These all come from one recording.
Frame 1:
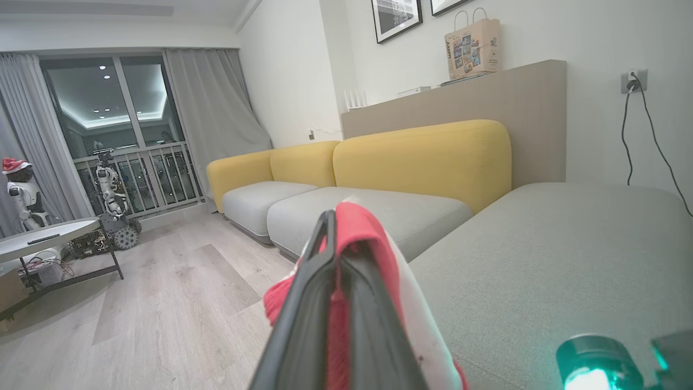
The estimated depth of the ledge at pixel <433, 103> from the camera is 5 ft.
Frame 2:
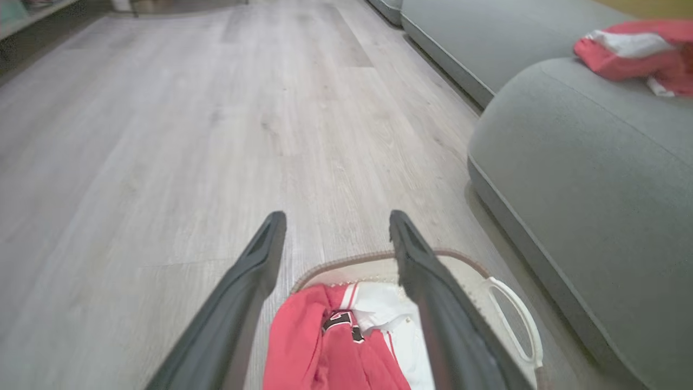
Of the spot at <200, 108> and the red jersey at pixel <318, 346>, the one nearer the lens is the red jersey at pixel <318, 346>.
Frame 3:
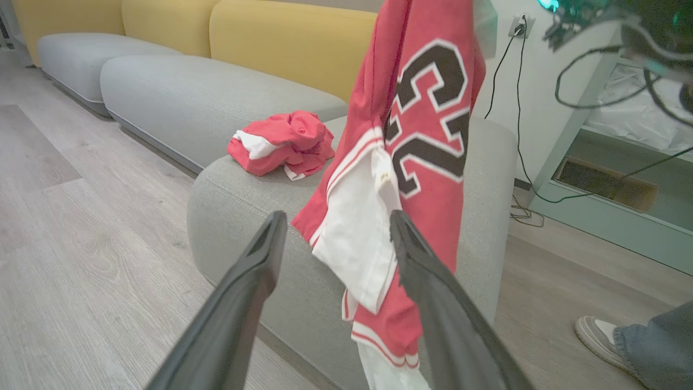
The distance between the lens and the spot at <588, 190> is 4 ft.
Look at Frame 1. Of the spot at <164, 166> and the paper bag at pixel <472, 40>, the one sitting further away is the spot at <164, 166>.
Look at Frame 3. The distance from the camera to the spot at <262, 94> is 3 ft.
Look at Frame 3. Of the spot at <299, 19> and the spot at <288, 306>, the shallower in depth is the spot at <288, 306>.
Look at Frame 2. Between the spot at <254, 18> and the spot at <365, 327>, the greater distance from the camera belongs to the spot at <254, 18>.
